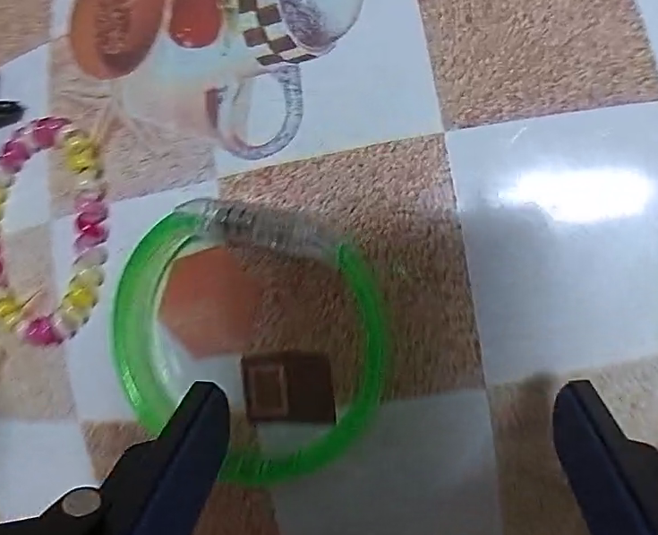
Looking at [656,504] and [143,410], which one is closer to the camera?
[656,504]

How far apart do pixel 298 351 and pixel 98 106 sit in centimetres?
10.2

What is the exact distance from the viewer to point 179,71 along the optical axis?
0.157 metres

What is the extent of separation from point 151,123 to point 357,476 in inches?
4.69

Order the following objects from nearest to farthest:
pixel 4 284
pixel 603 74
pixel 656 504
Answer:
pixel 656 504
pixel 603 74
pixel 4 284

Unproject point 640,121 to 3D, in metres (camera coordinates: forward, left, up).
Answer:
(0.124, -0.081, 0.038)

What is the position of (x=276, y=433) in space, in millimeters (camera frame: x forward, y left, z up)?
(149, 15, -46)

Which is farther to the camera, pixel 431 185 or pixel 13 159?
pixel 13 159

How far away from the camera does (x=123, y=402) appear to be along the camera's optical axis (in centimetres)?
16.1

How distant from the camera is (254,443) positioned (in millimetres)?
151

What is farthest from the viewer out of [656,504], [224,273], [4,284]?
[4,284]

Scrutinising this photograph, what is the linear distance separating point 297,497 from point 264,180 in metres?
0.090

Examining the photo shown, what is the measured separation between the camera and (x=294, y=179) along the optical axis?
148 millimetres

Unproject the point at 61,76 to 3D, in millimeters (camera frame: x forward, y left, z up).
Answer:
(169, 96, 65)

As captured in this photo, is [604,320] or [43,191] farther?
[43,191]

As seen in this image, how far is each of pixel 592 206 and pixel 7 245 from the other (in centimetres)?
18.9

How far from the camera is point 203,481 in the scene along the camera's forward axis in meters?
0.099

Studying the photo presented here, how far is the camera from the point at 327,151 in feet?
0.477

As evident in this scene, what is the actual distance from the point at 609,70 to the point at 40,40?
19.2cm

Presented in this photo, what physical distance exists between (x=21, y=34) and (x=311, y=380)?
0.168 m

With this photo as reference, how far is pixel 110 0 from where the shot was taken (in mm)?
165

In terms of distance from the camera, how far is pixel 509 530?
0.437 ft

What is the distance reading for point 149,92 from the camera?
16.0 cm
